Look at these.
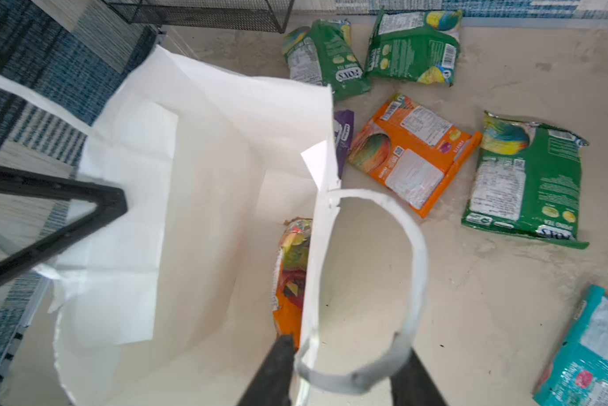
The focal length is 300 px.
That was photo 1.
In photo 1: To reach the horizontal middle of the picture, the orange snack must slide left.
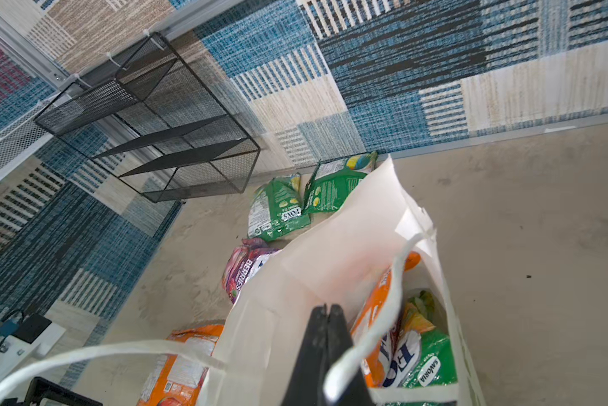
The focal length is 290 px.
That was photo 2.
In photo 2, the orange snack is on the left.
